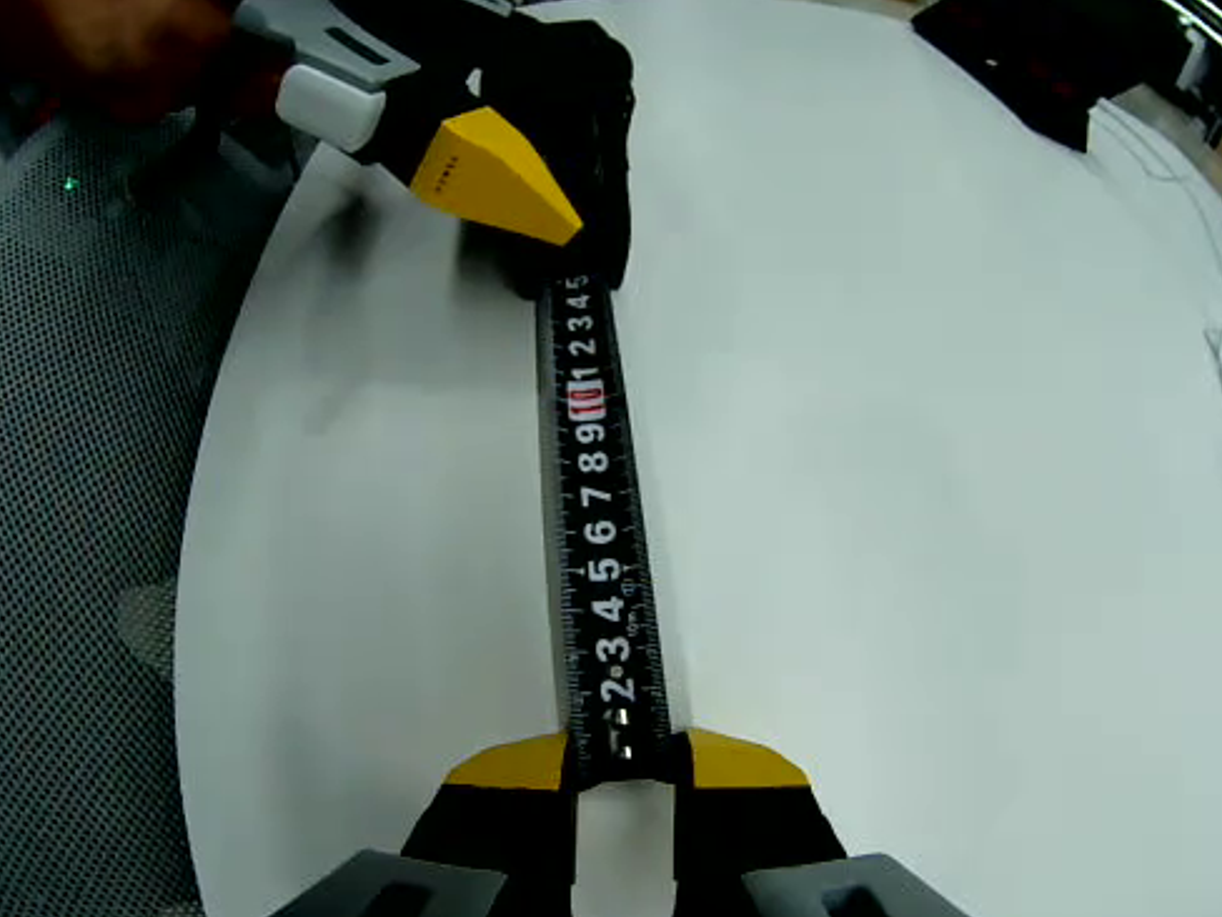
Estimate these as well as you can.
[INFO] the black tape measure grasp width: 2.2 cm
